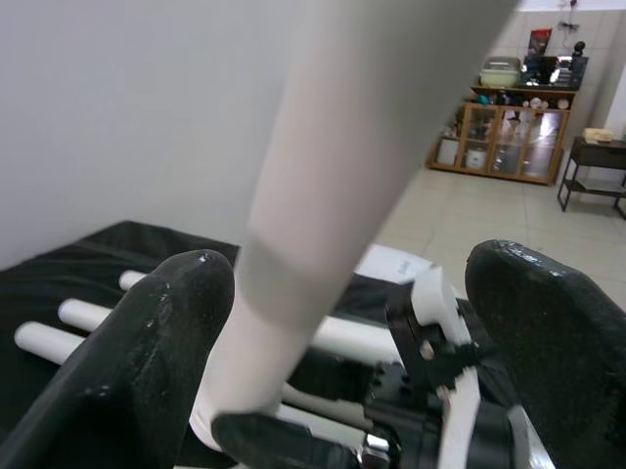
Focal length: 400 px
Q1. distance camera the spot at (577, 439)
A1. 0.065 meters.

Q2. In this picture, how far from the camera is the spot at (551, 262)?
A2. 0.080 meters.

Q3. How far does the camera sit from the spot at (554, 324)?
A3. 0.071 meters.

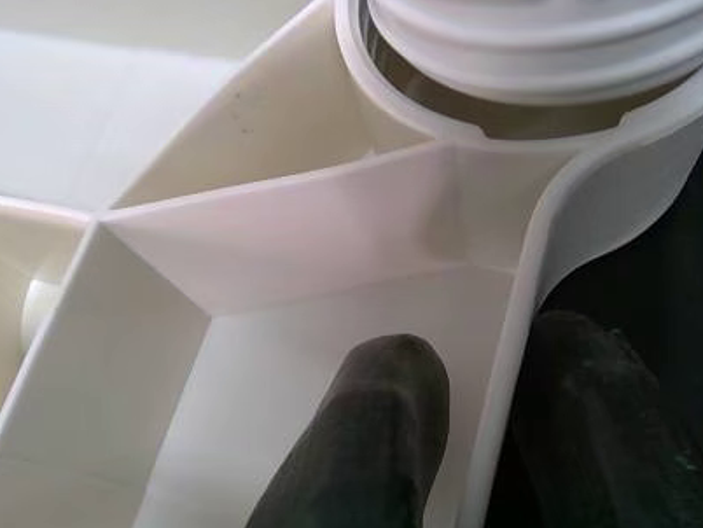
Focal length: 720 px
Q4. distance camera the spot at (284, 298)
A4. 0.125 meters.

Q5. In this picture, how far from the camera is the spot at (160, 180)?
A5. 0.116 meters.

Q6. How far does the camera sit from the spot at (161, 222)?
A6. 0.107 meters.

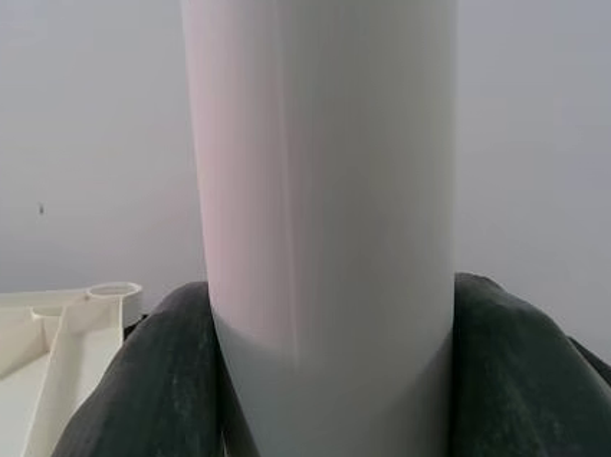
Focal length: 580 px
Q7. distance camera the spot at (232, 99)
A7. 0.069 meters.

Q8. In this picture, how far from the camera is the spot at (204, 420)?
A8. 0.071 meters.

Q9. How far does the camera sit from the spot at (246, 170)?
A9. 0.070 meters.

